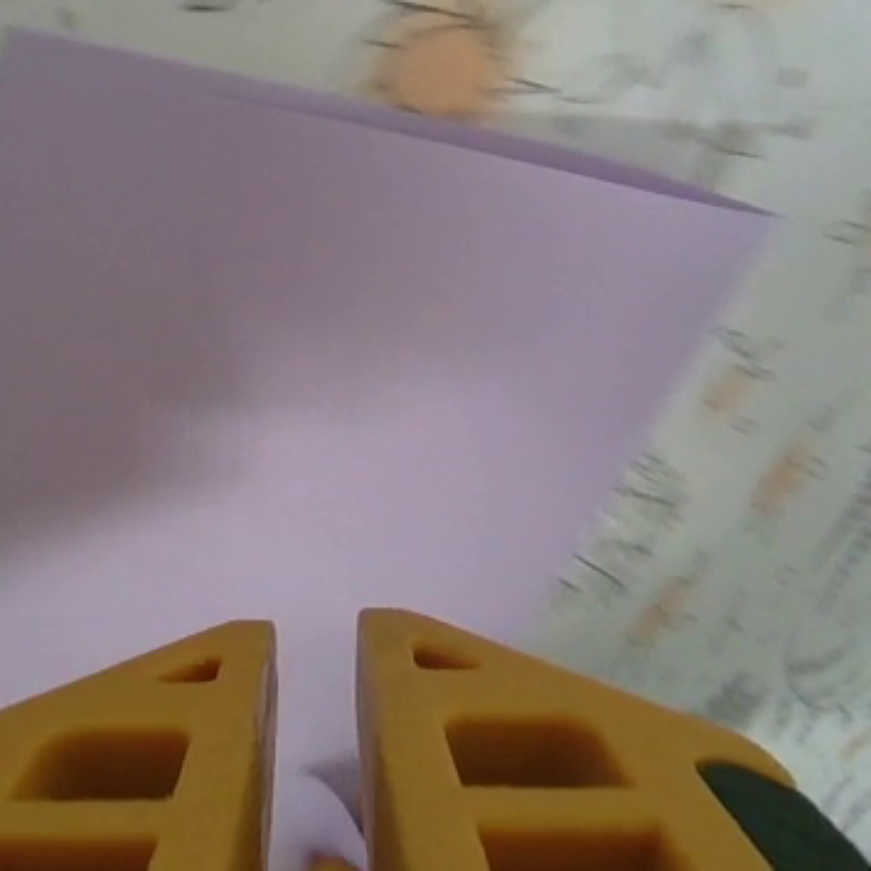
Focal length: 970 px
**What's the straight-line gap from fingertip to the paper at (254, 350)?**
1.2 inches.

